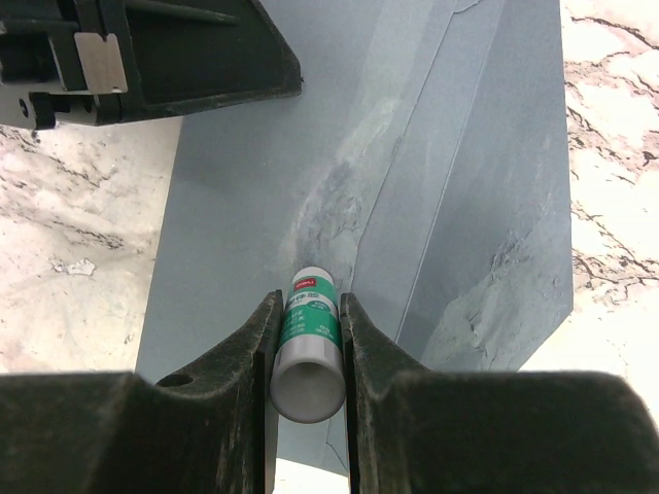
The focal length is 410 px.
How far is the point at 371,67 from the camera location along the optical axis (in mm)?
157

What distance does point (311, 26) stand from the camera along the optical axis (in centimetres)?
15.5

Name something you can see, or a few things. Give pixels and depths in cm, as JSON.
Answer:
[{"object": "green-and-white glue stick", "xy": [309, 329], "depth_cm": 11.3}]

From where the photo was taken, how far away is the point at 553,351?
0.589ft

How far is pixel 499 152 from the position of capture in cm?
16.3

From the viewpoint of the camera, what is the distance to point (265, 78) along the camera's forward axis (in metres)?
0.14

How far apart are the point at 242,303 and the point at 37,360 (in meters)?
0.10

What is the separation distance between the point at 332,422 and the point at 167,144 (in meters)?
0.14

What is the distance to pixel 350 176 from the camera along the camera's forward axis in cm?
16.5

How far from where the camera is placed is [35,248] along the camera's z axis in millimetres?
177

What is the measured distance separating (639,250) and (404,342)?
108 mm

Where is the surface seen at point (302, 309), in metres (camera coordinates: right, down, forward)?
(-0.010, 0.019, 0.126)

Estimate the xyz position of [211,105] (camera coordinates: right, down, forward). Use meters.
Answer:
(-0.034, -0.041, 0.114)

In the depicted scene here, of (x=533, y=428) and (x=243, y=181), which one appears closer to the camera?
(x=533, y=428)

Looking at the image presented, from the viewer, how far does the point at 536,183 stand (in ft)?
0.54

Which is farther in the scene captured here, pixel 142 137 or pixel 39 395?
pixel 142 137

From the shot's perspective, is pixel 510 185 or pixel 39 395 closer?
pixel 39 395
